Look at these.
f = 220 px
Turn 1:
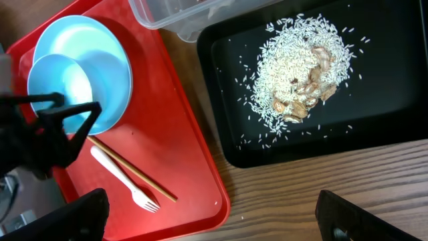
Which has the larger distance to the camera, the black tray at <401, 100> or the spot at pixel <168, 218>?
spot at pixel <168, 218>
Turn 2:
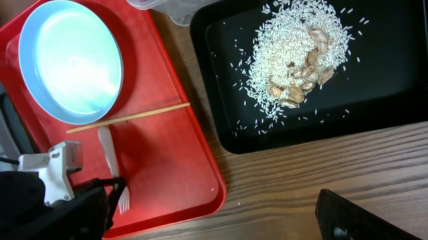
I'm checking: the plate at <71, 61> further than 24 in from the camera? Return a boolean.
false
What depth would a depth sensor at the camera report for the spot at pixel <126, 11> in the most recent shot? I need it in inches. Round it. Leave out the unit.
12
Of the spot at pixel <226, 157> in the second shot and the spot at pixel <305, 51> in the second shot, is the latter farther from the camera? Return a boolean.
false
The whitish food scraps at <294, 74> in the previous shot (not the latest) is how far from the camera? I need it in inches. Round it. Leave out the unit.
11
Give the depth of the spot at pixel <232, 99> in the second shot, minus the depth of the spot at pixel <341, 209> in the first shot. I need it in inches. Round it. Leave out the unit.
9
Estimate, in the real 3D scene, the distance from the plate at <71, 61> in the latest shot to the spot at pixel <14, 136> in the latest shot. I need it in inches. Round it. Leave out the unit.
7
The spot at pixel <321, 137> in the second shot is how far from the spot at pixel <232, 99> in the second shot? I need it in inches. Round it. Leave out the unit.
5
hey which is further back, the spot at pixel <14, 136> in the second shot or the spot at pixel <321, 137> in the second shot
spot at pixel <14, 136> in the second shot
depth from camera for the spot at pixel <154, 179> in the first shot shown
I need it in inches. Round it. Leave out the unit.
14
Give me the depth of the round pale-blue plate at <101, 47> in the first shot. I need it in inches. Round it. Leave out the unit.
13
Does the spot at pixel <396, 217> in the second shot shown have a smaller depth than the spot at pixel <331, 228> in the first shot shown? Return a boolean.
false
